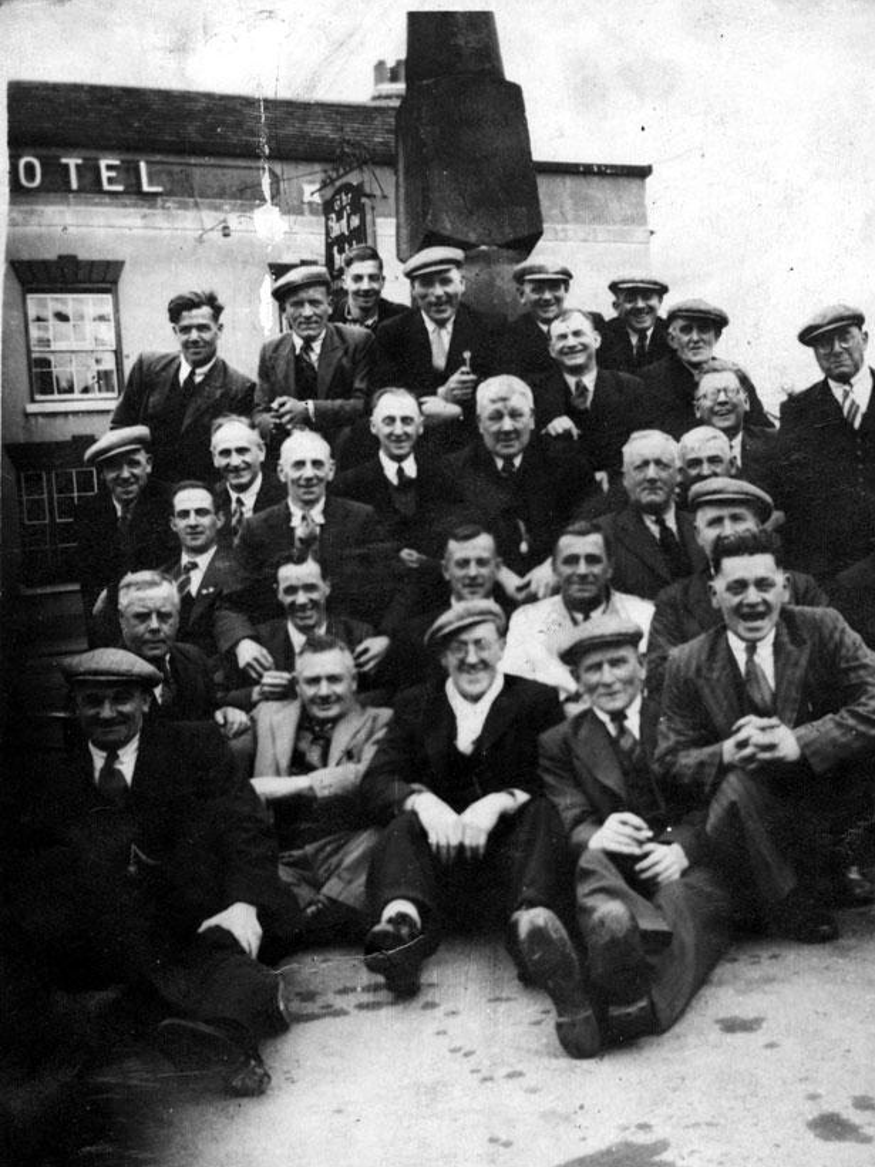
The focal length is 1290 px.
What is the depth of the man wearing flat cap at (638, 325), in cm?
356.6
